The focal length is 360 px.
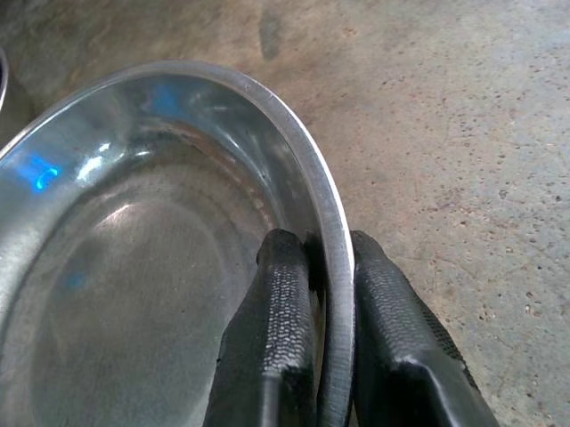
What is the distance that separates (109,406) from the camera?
4.81 inches

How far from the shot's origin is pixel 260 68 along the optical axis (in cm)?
16.1

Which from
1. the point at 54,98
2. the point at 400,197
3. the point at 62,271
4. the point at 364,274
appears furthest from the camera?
the point at 54,98

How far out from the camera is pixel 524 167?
0.334 feet

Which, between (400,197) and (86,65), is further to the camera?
(86,65)

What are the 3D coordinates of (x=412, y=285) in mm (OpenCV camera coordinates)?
(35, 21, 100)

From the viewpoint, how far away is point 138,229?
152mm

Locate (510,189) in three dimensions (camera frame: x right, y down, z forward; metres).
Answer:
(0.062, -0.006, 0.101)

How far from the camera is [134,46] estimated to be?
215 mm

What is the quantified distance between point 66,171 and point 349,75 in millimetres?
134

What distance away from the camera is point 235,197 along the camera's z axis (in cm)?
13.4

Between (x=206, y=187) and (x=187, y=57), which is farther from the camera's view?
(x=187, y=57)

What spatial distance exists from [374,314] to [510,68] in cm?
9.8

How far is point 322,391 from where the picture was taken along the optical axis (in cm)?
6.7

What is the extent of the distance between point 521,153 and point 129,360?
0.143 meters

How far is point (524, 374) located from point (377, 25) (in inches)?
5.10

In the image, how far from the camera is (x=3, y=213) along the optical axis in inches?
6.30

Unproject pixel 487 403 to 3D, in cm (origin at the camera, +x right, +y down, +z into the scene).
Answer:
(4.6, 4.5, 8.4)

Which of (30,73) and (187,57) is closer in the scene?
(187,57)

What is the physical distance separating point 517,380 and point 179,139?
0.140 metres

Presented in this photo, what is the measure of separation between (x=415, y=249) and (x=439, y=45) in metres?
0.076

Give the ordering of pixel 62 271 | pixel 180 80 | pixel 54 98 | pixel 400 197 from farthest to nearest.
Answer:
pixel 54 98 → pixel 62 271 → pixel 180 80 → pixel 400 197

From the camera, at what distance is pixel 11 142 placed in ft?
0.525
